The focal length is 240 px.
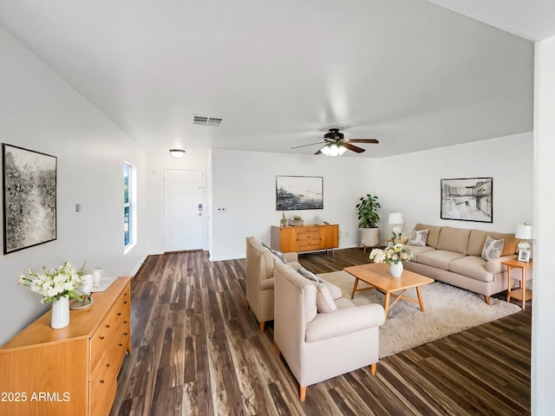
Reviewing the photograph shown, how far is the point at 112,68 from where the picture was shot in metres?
1.88

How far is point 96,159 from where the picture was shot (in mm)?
2734

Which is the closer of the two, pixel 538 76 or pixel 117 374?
pixel 538 76

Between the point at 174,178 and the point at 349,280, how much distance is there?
14.9 feet

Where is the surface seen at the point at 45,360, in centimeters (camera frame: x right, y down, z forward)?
(-121, 80, 127)

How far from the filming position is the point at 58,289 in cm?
138

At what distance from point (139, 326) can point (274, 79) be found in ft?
9.64

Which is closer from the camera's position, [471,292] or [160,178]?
[471,292]

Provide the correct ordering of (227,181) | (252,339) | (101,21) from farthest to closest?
(227,181)
(252,339)
(101,21)

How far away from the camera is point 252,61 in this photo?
5.88ft

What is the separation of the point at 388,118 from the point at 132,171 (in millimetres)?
4515

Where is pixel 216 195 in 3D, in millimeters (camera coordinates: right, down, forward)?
(-1338, -275, 5320)

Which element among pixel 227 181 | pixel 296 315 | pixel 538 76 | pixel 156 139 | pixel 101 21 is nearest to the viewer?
pixel 538 76

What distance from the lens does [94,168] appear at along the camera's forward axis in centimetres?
268

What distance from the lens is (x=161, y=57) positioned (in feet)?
5.69

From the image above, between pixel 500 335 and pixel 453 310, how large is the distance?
0.52 metres

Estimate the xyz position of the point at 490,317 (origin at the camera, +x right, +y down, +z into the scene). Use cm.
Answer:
(255, 131, 291)

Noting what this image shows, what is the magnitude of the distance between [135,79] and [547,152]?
2.71 metres

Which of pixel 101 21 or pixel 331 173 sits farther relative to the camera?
pixel 331 173

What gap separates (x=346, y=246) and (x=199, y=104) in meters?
5.28

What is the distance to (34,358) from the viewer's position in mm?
1263

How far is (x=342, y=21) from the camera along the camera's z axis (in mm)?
1374

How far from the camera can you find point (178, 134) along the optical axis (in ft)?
13.1
